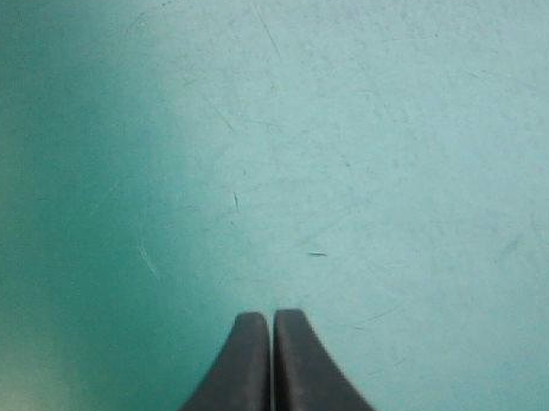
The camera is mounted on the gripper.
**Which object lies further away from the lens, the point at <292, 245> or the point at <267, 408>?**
the point at <292, 245>

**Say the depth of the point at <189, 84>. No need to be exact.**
33 cm

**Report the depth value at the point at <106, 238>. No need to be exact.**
30 cm

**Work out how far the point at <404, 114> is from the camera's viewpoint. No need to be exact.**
32 cm

